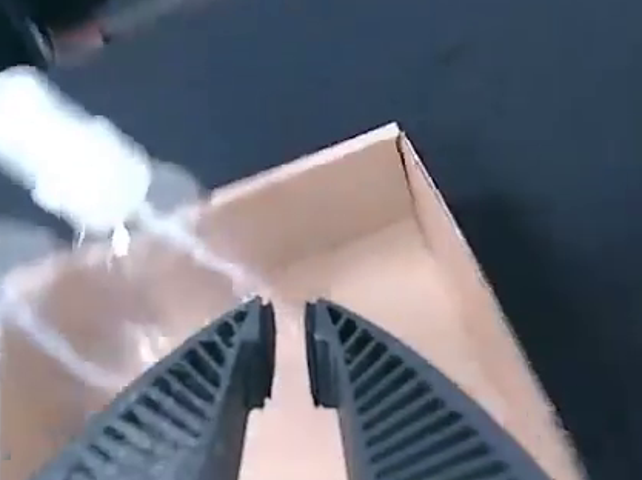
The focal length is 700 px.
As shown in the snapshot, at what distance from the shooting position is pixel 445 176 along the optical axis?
27.4 cm

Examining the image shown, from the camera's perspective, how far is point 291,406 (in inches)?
9.78

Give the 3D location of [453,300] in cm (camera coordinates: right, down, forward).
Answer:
(4.8, 2.2, 25.4)

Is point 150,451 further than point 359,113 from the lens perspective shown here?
No

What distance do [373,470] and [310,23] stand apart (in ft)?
0.848

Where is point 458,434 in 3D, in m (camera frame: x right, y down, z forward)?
(0.018, 0.026, 0.096)

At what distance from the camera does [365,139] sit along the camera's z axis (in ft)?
0.786

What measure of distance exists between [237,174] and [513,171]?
0.365 ft

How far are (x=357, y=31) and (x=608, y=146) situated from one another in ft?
0.385

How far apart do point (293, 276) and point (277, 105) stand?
7.9cm

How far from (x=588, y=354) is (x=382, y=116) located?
12.2cm

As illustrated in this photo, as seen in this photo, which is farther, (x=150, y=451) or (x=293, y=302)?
(x=293, y=302)

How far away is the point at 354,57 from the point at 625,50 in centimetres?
11.1

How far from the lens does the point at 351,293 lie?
0.861 feet

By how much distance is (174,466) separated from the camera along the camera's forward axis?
92 millimetres

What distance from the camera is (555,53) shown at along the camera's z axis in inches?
11.41

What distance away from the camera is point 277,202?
0.249m

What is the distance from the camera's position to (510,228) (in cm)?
26.1

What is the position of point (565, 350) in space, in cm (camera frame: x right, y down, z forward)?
(8.4, 3.7, 24.2)

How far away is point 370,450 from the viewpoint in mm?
95

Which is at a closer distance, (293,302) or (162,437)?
(162,437)
